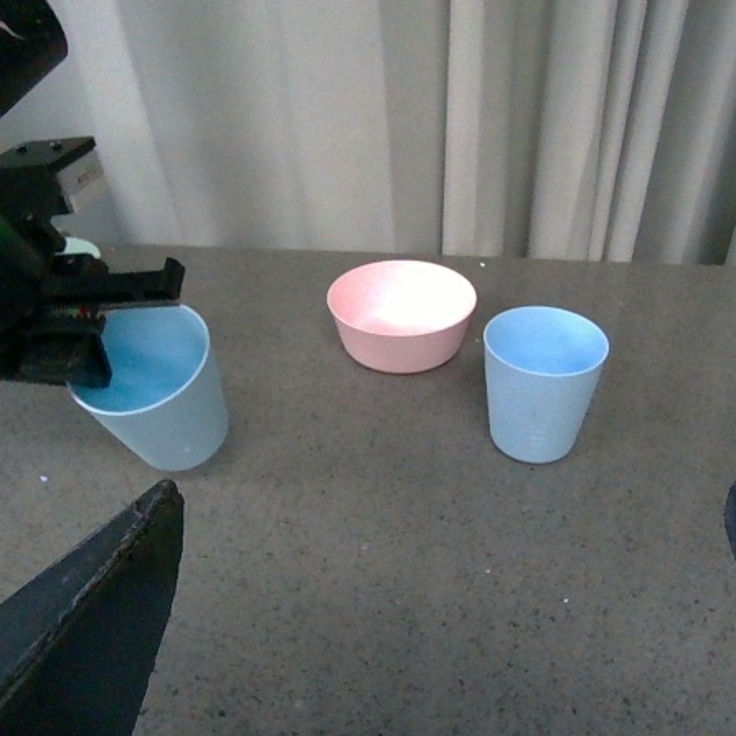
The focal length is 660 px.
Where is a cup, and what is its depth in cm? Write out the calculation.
Position in the image: (547, 352)
Edge pixels: (546, 307), (546, 461)
Apparent size = 461 - 307 = 154 px
Actual size ≈ 10.3 cm
Distance = focal length × actual size / apparent size = 660 × 10.3 / 154 = 44.1 cm
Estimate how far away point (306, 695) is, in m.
0.31
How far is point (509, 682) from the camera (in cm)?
31.7
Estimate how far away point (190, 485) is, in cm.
42.4
